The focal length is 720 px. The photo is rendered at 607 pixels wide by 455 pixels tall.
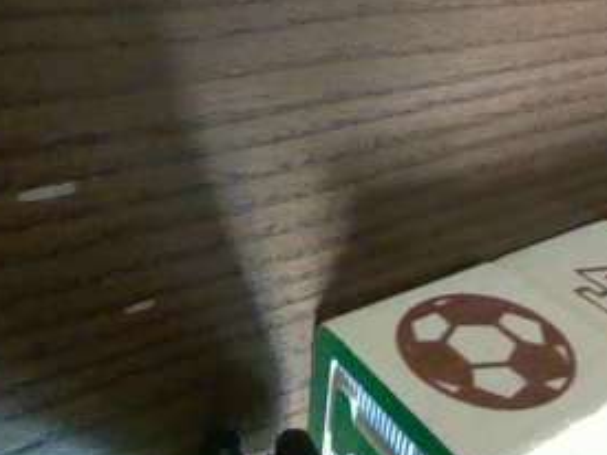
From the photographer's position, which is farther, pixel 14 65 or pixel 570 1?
pixel 570 1

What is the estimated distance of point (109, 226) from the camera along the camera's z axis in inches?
2.82

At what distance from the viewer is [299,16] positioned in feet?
0.240

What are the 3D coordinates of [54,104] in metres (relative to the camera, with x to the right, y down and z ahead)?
(-0.023, -0.011, 0.063)

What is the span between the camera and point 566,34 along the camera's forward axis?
3.82 inches

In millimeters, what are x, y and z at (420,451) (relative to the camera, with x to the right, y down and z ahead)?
(13, 25, 81)

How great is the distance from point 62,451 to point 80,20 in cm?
4.9

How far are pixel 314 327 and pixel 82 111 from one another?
0.045 m

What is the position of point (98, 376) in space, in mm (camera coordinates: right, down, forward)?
(-23, 17, 79)

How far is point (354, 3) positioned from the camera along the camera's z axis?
0.076 metres

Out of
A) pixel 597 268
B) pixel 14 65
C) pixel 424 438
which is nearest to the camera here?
pixel 14 65

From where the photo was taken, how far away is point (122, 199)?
0.071 m

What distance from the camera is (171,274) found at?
79mm

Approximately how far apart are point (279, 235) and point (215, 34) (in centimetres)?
2.6

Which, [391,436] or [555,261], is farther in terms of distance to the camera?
[555,261]

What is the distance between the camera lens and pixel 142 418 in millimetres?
86

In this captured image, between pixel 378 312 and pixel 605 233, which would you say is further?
pixel 605 233

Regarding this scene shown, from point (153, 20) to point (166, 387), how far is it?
4.4cm

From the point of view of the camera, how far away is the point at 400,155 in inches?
3.55

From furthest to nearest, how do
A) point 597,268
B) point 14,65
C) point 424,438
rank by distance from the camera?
point 597,268
point 424,438
point 14,65

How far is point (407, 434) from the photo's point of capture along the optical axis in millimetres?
82

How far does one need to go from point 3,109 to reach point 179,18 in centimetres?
1.8
